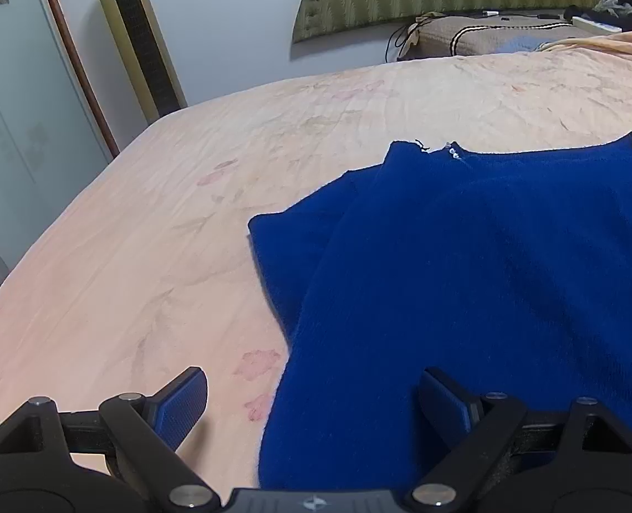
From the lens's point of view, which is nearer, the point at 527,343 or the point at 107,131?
the point at 527,343

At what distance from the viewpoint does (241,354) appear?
0.686 feet

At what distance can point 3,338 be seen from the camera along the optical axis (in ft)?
0.88

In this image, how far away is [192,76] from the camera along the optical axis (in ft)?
4.18

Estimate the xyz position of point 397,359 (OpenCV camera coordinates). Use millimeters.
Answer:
(33, 42, 164)

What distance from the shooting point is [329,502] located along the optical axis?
2.27 inches

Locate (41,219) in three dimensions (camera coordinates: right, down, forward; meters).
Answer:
(-0.694, -0.102, 0.886)

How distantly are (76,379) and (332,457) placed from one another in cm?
17.7

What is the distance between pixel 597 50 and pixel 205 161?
650mm

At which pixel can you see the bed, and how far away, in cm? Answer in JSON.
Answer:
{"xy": [141, 250], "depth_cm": 31.8}

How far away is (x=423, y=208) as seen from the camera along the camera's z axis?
0.23m

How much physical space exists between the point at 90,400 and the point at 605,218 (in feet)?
1.03

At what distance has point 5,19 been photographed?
0.77 m

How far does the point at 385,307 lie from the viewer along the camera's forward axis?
0.611 ft

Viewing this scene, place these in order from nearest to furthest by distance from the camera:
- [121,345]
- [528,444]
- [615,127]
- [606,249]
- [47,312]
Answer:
[528,444], [606,249], [121,345], [47,312], [615,127]

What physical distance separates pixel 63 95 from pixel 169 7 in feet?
1.45

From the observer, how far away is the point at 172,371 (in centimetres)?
20.8
